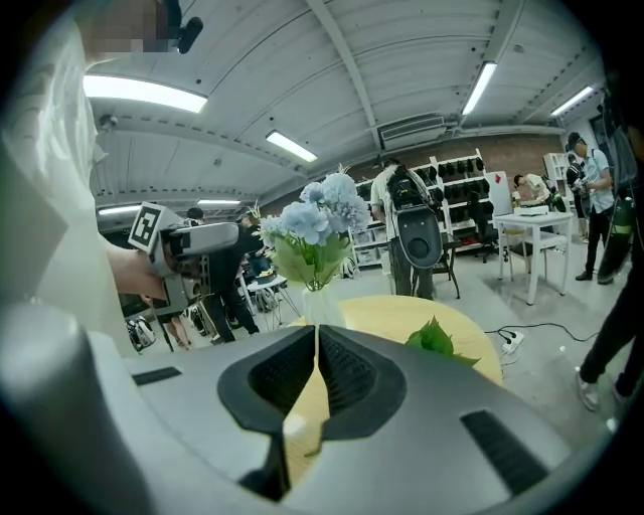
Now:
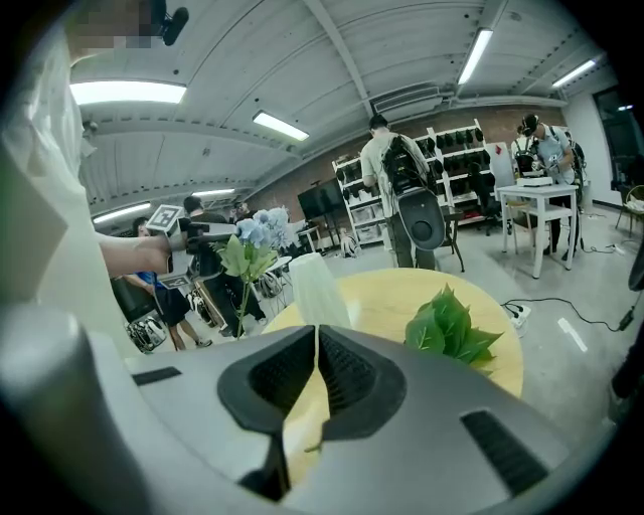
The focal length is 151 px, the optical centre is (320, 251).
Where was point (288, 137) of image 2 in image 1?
[297, 157]
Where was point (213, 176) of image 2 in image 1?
[221, 186]
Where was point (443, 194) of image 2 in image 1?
[442, 221]
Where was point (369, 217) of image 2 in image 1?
[369, 240]
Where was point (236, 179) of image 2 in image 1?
[243, 192]
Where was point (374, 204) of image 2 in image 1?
[375, 228]
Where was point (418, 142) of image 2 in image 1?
[420, 170]
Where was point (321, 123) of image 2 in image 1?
[330, 146]
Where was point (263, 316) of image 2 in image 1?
[256, 330]
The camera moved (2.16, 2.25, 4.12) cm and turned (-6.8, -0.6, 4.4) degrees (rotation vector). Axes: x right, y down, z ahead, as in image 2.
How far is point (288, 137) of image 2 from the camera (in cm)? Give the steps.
Same point in image 1: (297, 157)
Lens distortion: too large to triangulate
Depth ≈ 281.2 cm
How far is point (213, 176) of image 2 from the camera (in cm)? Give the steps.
Same point in image 1: (221, 186)
Lens distortion: too large to triangulate
Depth ≈ 311.3 cm
